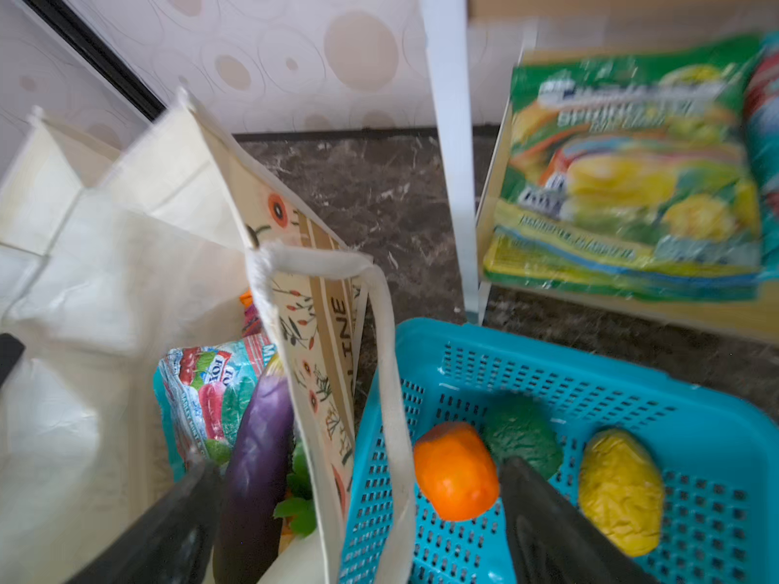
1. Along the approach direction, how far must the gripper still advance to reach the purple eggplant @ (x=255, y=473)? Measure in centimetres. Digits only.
9.0
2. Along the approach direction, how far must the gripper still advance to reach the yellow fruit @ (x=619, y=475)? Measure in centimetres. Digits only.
10.2
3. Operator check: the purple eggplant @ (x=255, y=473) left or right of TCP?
left
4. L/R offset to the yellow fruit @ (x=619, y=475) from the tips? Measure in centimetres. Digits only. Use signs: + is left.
-20.4
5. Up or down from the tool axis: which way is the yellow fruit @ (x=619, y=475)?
down
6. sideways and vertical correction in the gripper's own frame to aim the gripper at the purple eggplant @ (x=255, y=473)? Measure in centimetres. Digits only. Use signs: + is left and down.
[7.2, 12.4]
